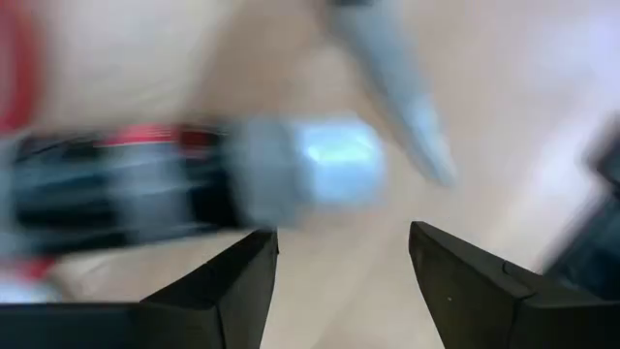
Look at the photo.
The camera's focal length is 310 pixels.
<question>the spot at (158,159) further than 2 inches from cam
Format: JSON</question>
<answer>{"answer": true}</answer>
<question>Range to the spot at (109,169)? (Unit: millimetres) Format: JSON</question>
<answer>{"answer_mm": 85}</answer>
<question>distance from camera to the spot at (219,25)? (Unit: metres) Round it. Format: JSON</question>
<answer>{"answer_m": 0.09}</answer>
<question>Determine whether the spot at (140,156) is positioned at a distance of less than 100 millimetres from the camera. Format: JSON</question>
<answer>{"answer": true}</answer>
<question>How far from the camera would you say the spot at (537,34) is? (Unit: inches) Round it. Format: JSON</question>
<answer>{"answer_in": 5}</answer>
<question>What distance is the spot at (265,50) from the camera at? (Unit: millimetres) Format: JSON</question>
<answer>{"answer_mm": 100}</answer>
